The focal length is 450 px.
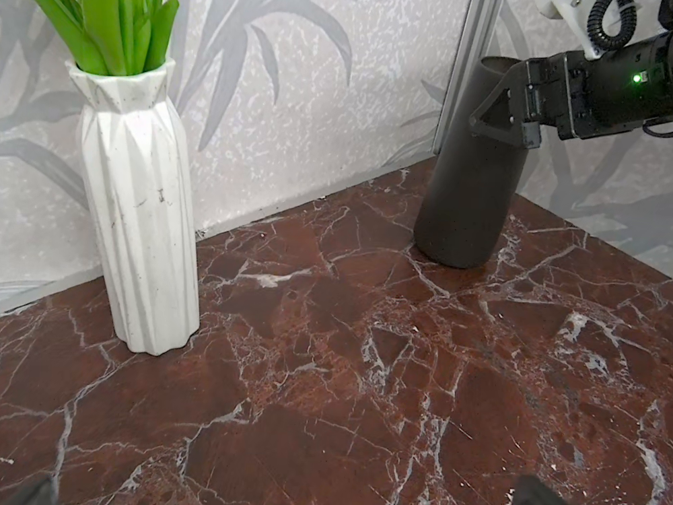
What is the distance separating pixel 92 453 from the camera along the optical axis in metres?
0.335

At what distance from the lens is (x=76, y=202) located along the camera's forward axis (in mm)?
463

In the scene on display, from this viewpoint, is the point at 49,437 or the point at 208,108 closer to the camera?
the point at 49,437

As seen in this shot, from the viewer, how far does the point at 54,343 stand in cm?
40.3

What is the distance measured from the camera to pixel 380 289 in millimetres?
527

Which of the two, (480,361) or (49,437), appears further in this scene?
(480,361)

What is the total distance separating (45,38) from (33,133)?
84 millimetres

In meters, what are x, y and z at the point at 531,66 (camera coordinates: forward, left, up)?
(0.398, -0.160, 0.146)

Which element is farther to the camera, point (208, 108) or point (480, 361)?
point (208, 108)

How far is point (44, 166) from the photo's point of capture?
0.425m

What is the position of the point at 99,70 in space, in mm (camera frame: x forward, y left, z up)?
(273, 153, 109)

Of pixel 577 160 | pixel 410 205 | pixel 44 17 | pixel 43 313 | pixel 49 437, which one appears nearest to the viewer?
pixel 49 437

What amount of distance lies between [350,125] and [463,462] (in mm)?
467

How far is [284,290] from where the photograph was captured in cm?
50.2

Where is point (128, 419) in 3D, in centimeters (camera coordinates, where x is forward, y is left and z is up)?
(36.1, 17.4, -12.9)

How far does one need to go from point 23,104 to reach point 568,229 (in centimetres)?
68.3

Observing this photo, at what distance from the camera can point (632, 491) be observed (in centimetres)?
39.0

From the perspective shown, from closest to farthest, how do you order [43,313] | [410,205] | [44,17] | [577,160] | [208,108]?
[44,17] < [43,313] < [208,108] < [410,205] < [577,160]

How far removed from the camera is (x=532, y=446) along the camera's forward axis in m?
0.406

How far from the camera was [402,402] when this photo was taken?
0.417 m

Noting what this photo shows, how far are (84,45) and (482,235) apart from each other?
44.1 centimetres

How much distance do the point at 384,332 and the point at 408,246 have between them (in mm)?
152

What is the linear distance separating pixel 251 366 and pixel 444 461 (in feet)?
0.592
